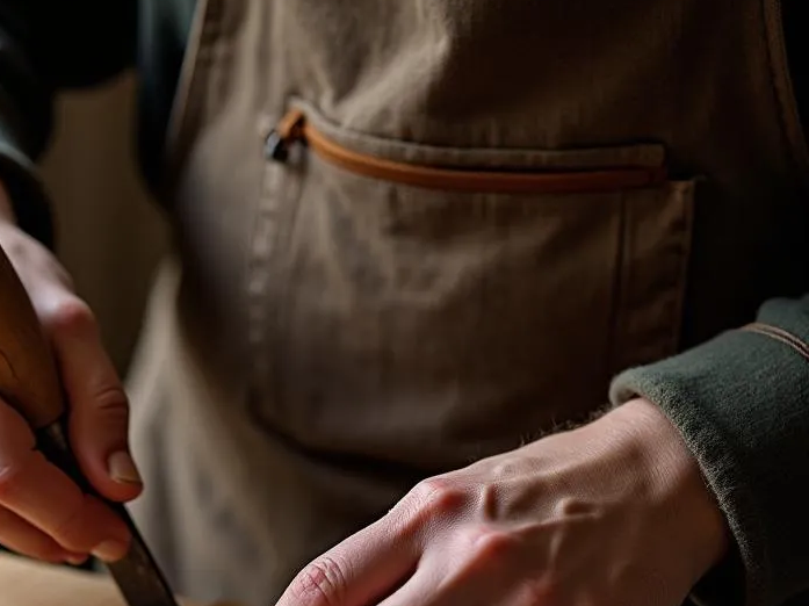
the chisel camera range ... 33 in
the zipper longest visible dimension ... 5 in
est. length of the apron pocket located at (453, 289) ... 6 in
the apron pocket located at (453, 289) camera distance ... 35 in
